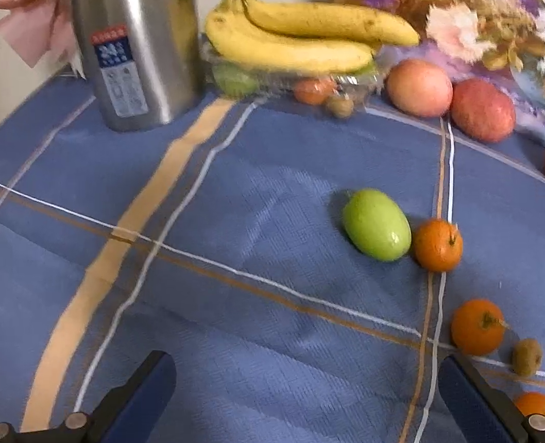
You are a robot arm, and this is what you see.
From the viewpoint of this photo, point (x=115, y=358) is 6.7in away.
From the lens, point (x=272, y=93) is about 12.3in away.
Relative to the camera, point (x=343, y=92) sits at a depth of 11.2in.
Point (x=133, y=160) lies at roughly 10.8in from the camera.
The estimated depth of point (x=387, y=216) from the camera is 7.5in.
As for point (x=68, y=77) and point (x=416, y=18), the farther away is point (x=68, y=77).
